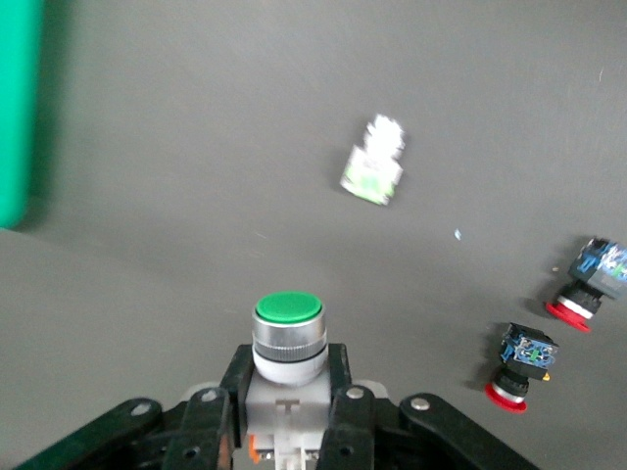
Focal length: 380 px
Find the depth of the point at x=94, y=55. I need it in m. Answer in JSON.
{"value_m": 0.315}

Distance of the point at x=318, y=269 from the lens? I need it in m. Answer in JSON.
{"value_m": 0.357}

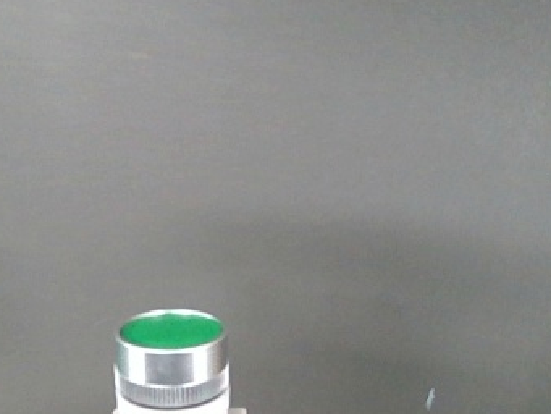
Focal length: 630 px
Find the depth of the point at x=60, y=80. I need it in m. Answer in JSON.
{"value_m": 0.316}

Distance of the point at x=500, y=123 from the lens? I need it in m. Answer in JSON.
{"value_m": 0.339}

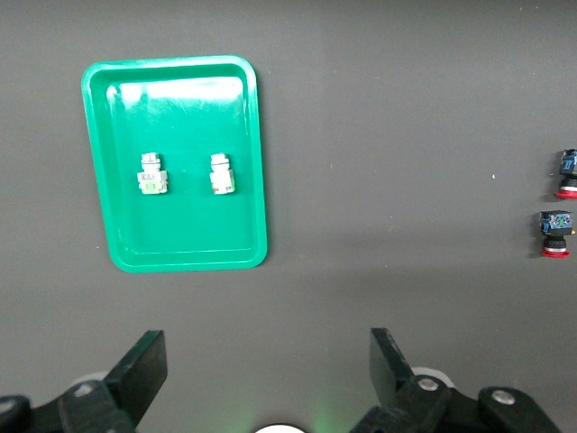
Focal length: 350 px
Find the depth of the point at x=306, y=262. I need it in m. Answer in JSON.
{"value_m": 0.608}

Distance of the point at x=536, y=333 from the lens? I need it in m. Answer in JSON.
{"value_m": 0.633}

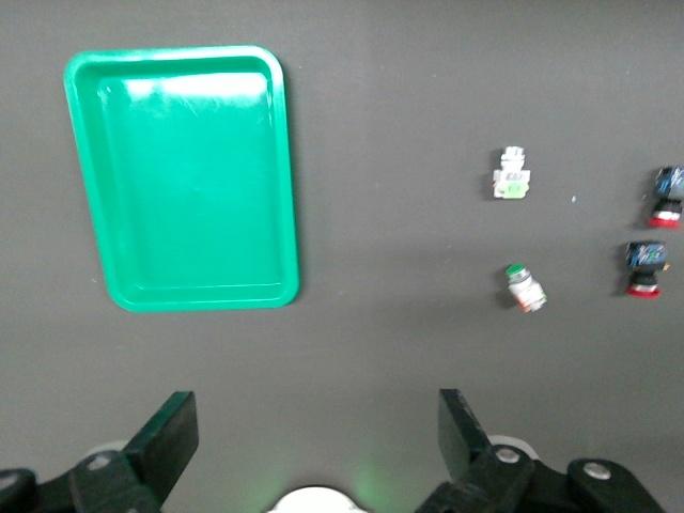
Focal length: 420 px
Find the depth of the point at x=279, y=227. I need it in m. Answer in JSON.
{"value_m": 0.567}

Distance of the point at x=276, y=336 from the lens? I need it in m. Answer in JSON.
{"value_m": 0.616}

